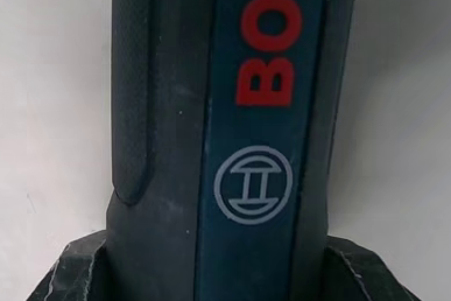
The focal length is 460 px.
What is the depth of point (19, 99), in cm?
9.3
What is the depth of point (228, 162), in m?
0.06
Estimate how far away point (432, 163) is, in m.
0.09
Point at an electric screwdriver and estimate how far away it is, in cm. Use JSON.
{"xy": [234, 2], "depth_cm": 5.7}
